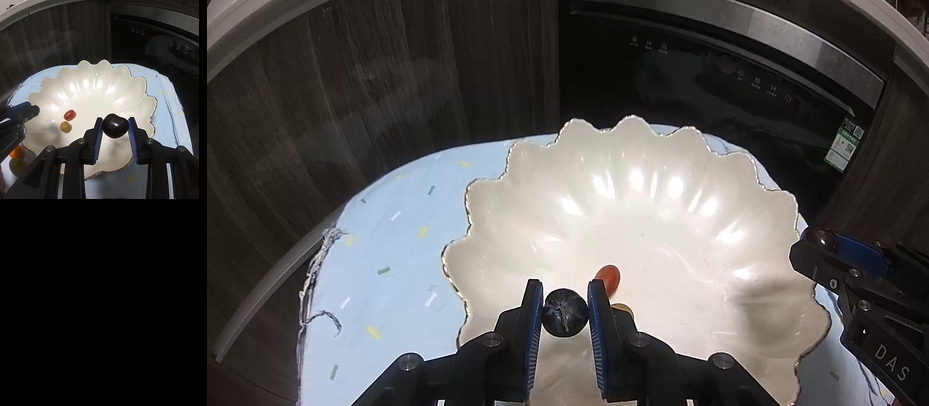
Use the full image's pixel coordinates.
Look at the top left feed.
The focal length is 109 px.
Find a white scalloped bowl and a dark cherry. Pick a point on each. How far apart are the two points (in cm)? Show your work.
White scalloped bowl: at (96, 89), depth ≈ 29.1 cm
Dark cherry: at (115, 125), depth ≈ 10.7 cm
Offset in the image plane ≈ 6.4 cm
Depth offset = 29.1 − 10.7 = 18.4 cm
Total distance = √(offset in the image plane² + depth offset²) = √(6.4² + 18.4²) = 19.5 cm
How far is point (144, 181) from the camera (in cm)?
13.8
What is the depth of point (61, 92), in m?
0.278
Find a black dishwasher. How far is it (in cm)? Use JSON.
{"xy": [175, 48], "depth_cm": 30.0}
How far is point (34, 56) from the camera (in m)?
0.410
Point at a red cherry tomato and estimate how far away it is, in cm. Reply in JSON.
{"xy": [69, 114], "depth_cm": 22.7}
